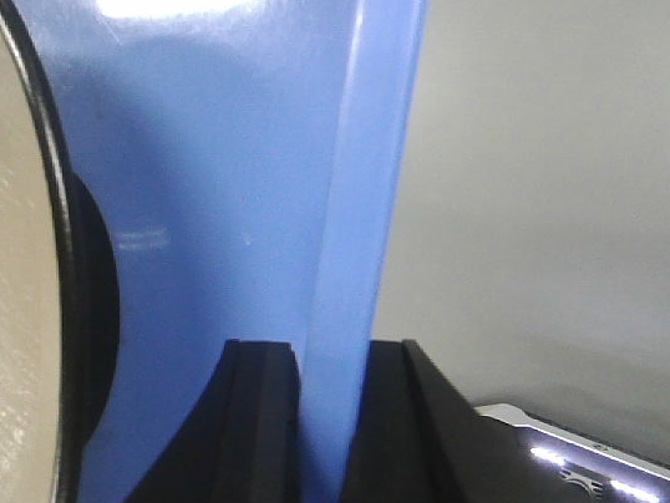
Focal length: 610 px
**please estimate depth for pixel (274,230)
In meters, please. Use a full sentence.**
The camera is separated from pixel (274,230) by 0.148 meters.

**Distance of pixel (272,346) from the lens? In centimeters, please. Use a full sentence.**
The distance between the lens and pixel (272,346) is 10.8 centimeters.

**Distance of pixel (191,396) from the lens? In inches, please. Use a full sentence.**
Pixel (191,396) is at a depth of 6.7 inches.

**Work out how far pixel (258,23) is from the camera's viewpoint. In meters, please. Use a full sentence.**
Pixel (258,23) is at a depth of 0.144 meters.

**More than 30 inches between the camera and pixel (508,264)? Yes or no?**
yes

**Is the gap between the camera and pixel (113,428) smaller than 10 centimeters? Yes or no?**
no

